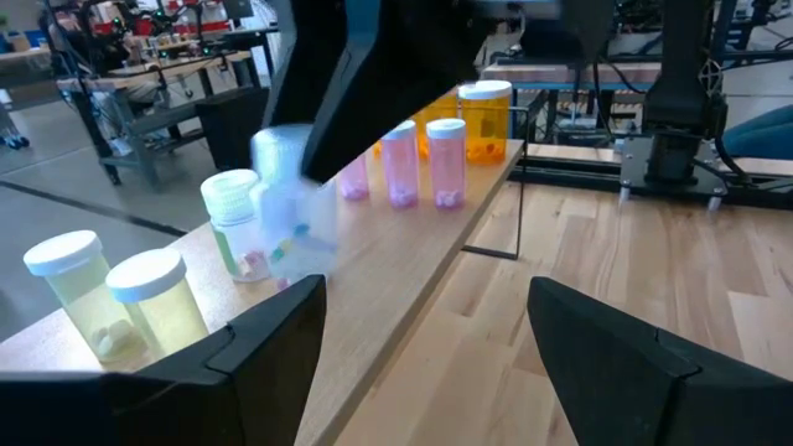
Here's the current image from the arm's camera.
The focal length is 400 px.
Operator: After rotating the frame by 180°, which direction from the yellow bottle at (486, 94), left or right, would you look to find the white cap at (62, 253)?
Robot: Right
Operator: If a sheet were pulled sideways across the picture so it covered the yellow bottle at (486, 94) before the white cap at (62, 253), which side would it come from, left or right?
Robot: Right
